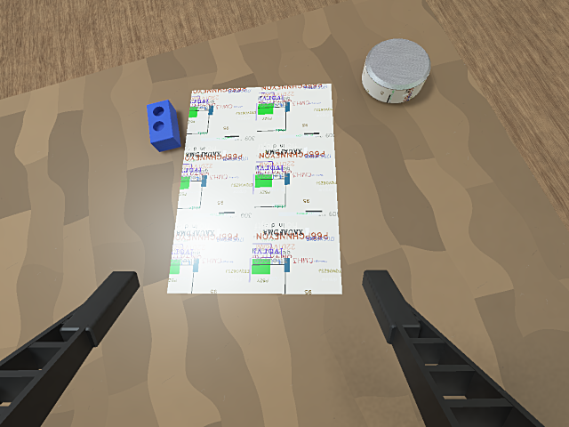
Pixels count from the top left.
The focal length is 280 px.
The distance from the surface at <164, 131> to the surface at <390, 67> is 12 inches.
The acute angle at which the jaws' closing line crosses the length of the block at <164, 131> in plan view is 77°.
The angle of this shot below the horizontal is 73°.
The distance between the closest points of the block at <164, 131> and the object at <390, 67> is 11 inches.
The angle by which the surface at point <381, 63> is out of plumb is 90°.
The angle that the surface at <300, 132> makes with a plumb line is 90°.
